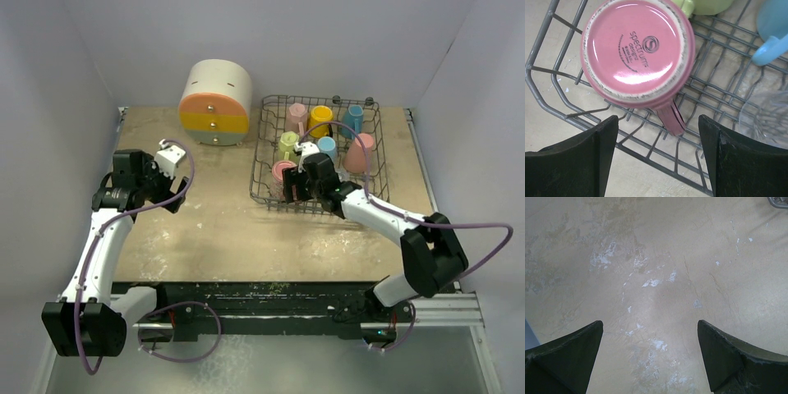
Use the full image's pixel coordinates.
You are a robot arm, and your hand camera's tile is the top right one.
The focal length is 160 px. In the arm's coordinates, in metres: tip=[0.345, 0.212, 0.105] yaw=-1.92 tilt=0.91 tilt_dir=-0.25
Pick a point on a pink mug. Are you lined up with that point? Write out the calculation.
Pink mug: at (638, 49)
Where the gripper would land if lowered vertically: (667, 112)
Offset right in the picture ≈ -0.008 m
Offset up in the picture ≈ 0.051 m
Picture right, in the arm's axes = (cos(yaw), sin(yaw)) = (cos(-1.92), sin(-1.92)) = (-0.342, -0.940)
Picture up, in the arm's axes = (-sin(yaw), cos(yaw)) = (0.940, -0.342)
Move = offset right × picture right + offset up × picture up = -0.008 × (-0.342, -0.940) + 0.051 × (0.940, -0.342) = (0.051, -0.010) m
Target = tip + move = (0.345, 0.212) + (0.051, -0.010) = (0.396, 0.202) m
Length of the move = √(0.051² + (-0.010)²) = 0.052 m
Lined up (within 0.02 m)? 0.052 ≥ 0.02, so no
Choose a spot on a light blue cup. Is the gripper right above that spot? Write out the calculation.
Light blue cup: at (773, 28)
Where the gripper would land if lowered vertically: (667, 112)
Offset right in the picture ≈ 0.127 m
Offset up in the picture ≈ 0.097 m
Picture right, in the arm's axes = (cos(yaw), sin(yaw)) = (cos(-1.92), sin(-1.92)) = (-0.342, -0.940)
Picture up, in the arm's axes = (-sin(yaw), cos(yaw)) = (0.940, -0.342)
Move = offset right × picture right + offset up × picture up = 0.127 × (-0.342, -0.940) + 0.097 × (0.940, -0.342) = (0.048, -0.153) m
Target = tip + move = (0.345, 0.212) + (0.048, -0.153) = (0.393, 0.059) m
Length of the move = √(0.048² + (-0.153)²) = 0.160 m
Lined up (within 0.02 m)? 0.160 ≥ 0.02, so no
